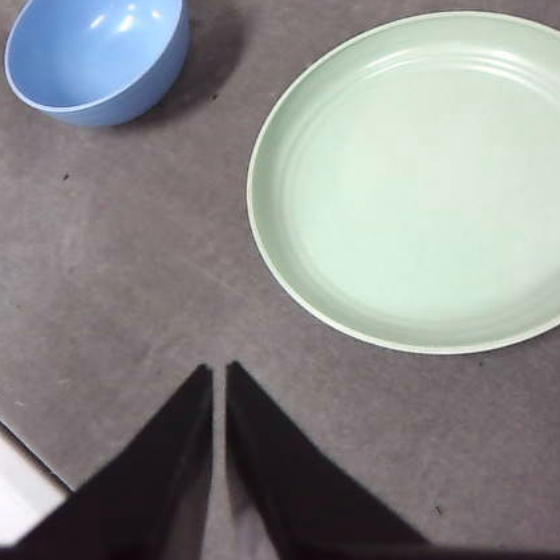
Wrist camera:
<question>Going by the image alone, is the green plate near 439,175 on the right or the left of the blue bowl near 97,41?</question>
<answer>Right</answer>
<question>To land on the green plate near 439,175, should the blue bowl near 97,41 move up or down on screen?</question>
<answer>Down</answer>
